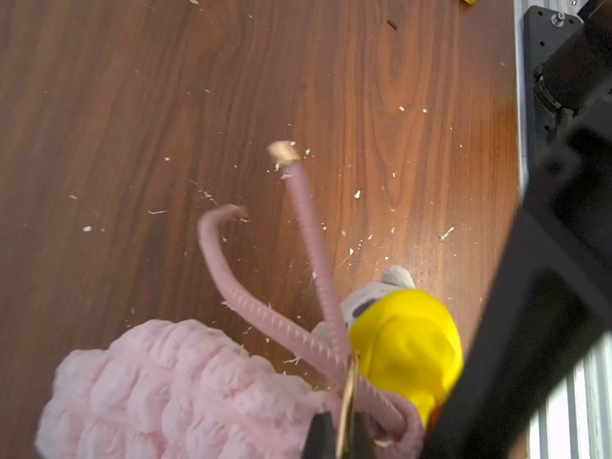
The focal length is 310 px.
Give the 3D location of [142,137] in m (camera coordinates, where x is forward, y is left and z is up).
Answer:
(0.275, 0.135, 0.072)

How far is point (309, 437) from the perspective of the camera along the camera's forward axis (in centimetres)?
7.9

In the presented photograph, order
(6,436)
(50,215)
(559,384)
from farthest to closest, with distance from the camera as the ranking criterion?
1. (50,215)
2. (6,436)
3. (559,384)

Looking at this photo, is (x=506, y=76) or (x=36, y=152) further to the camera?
(x=506, y=76)

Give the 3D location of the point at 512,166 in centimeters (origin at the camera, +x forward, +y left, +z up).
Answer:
(28.6, -20.5, 5.9)

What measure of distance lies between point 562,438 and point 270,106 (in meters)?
0.376

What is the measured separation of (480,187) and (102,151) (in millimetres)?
331

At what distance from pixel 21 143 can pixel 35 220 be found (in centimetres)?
6.4

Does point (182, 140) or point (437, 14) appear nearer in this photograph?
point (182, 140)

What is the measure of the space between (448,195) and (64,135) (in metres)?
0.331

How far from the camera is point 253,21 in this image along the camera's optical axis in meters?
0.309

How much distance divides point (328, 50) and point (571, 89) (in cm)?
24.4

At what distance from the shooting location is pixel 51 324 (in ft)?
0.773

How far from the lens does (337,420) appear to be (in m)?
0.085

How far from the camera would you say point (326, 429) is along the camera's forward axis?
0.267 ft

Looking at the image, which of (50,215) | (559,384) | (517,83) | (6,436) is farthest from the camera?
(517,83)

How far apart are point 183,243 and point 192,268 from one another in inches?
0.80

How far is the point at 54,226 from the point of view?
0.254 meters

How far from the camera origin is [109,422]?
0.125 metres

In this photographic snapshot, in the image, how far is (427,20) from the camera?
320 millimetres

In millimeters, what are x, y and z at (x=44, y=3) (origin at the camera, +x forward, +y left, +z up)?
(307, 236, 194)

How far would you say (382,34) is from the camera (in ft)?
1.024

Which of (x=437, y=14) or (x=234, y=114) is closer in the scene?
(x=234, y=114)
